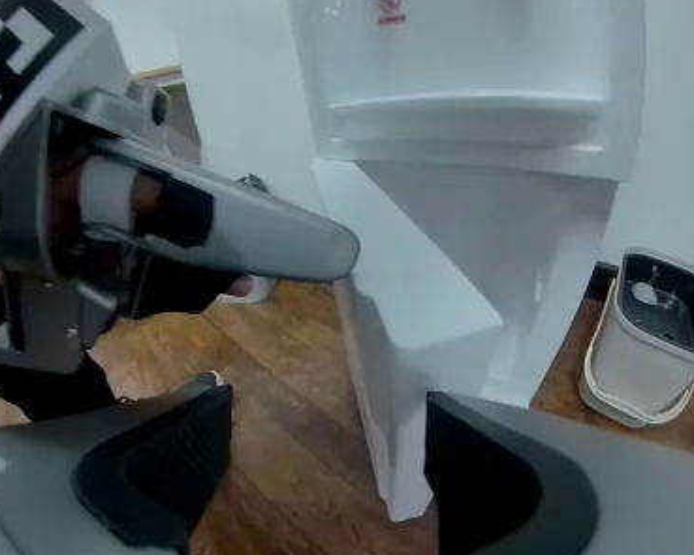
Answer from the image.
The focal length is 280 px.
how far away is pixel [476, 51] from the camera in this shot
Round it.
0.18m.
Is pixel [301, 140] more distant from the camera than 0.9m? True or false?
False.
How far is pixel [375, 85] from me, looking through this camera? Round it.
0.24m.
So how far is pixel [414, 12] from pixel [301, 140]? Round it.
0.39m.
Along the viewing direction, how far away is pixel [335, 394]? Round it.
0.48m.
